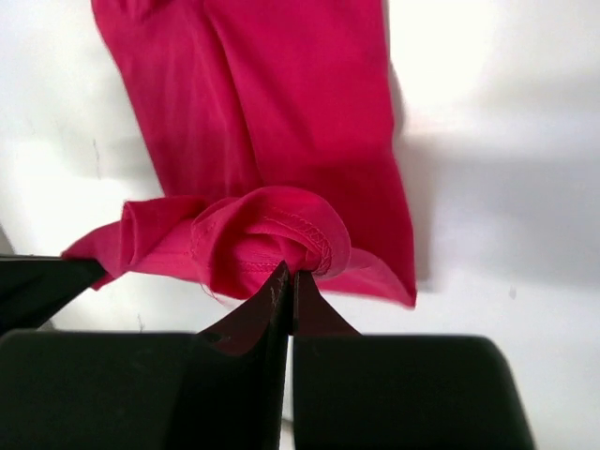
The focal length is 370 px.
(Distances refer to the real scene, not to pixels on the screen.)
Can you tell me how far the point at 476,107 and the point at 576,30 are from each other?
0.156 feet

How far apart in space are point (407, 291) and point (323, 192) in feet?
0.270

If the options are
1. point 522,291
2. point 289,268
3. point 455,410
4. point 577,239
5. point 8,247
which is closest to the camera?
point 455,410

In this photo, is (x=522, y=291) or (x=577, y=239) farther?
(x=522, y=291)

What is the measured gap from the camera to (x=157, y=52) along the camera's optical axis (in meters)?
0.259

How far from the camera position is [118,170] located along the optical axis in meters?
0.348

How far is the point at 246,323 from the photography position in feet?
0.279

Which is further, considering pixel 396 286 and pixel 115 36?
pixel 115 36

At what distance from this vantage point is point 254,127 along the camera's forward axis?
0.240m

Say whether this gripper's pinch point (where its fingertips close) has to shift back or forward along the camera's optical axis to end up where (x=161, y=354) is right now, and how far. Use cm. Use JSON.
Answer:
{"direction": "back", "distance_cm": 11.6}

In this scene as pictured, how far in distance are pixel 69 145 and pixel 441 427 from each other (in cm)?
43.6

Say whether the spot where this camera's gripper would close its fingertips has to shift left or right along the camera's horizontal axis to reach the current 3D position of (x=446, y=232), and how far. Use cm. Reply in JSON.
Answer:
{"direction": "right", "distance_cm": 8.8}

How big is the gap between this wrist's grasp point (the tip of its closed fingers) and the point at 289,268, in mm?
12

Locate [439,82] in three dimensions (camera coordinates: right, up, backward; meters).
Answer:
(0.067, 0.072, -0.188)

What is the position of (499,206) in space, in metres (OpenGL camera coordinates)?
(0.104, 0.008, -0.199)

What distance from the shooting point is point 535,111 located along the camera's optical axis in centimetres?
17.3

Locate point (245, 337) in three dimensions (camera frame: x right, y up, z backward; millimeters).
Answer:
(-13, -24, -76)

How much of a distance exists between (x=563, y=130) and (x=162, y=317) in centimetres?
41.5

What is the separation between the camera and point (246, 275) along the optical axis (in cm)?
15.9

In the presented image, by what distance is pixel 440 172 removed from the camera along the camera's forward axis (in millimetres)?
206

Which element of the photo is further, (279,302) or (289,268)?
(289,268)

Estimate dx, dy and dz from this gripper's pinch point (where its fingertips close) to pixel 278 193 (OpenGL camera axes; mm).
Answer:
(-6, 31, -3)

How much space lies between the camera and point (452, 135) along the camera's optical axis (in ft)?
0.641

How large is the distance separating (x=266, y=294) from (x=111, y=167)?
31.3 centimetres

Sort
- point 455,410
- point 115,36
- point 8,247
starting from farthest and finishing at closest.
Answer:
1. point 8,247
2. point 115,36
3. point 455,410

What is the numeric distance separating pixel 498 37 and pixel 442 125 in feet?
0.153

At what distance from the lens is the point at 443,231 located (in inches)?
8.64
